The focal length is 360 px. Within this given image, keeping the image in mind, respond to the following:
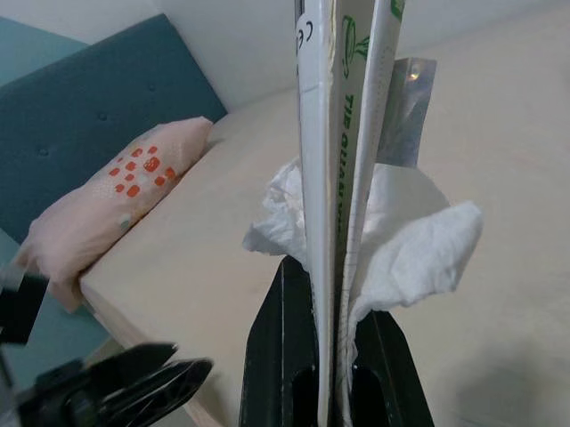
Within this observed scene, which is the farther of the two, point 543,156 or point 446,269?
point 543,156

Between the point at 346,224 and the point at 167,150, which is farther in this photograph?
the point at 167,150

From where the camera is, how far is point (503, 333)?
23.0 centimetres

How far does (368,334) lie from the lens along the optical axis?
0.226 ft

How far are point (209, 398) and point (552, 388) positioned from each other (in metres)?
0.247

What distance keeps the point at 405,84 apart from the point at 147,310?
53.1cm

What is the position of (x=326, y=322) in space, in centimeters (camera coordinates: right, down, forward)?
(0.8, 2.2, 7.0)

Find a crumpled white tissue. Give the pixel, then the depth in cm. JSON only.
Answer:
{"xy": [414, 245], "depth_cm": 7.8}

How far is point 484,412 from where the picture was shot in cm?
20.2

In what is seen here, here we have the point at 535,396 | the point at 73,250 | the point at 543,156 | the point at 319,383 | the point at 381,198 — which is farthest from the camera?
the point at 73,250

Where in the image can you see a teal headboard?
(99, 116)

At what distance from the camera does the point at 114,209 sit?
92.0 cm

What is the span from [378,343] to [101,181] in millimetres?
1012

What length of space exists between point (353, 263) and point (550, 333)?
21.3 centimetres

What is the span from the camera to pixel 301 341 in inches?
2.61

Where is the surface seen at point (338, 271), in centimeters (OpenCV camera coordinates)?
(1.1, 1.3, 7.4)

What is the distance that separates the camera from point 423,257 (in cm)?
7.6

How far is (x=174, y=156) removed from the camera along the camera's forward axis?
40.79 inches

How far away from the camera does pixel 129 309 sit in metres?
0.577
